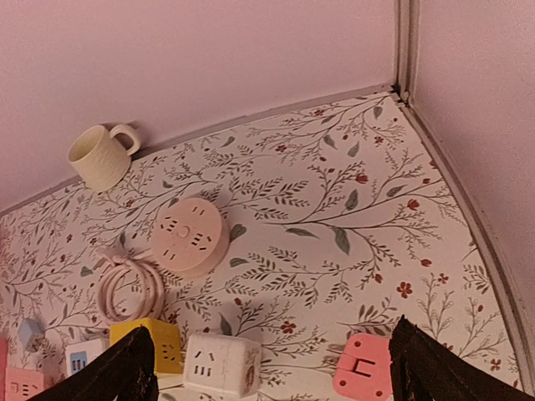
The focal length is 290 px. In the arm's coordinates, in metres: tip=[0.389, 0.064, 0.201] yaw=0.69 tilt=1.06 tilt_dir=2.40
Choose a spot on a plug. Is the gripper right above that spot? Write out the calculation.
Plug: pixel (221, 365)
Going straight down, the gripper lands at: (319, 359)
Error right in the image: about -0.078 m
Error up in the image: about -0.006 m
Image right, in the arm's axes = (cos(yaw), sin(yaw)) = (cos(0.69), sin(0.69)) = (0.771, 0.637)
Image up, in the arm's axes = (-sin(yaw), cos(yaw)) = (-0.637, 0.771)
Move = error right * image right + error up * image up = -0.078 * (0.771, 0.637) + (-0.006) * (-0.637, 0.771) = (-0.056, -0.054) m
New position = tip + move = (0.389, 0.064) + (-0.056, -0.054) = (0.333, 0.010) m
Distance to move = sqrt((-0.056)^2 + (-0.054)^2) = 0.078 m
Lined up (within 0.02 m)? 0.078 >= 0.02, so no
